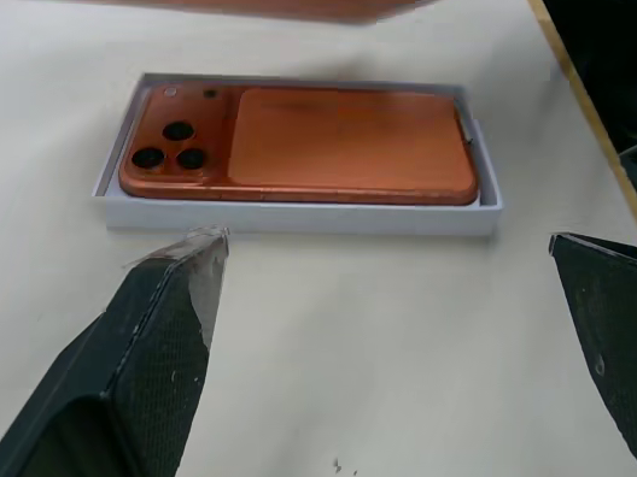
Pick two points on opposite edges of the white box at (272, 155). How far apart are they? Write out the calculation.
Real size ≈ 17.5 cm
Endpoints: (111, 150), (490, 163)
Size in the image = √((490 - 111)² + (163 - 150)²) = 379 px
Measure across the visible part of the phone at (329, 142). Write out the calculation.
Real size ≈ 15.7 cm
Endpoints: (130, 138), (468, 146)
Size in the image = √((468 - 130)² + (146 - 138)²) = 338 px
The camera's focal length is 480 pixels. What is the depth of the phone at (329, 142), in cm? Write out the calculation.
Distance = focal length · real size / size in the image = 480 · 15.7 / 338 = 22.3 cm
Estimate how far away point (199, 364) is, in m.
0.083
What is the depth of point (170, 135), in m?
0.218
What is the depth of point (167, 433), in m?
0.069
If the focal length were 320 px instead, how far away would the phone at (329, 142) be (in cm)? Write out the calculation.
Distance = focal length · real size / size in the image = 320 · 15.7 / 338 = 14.9 cm
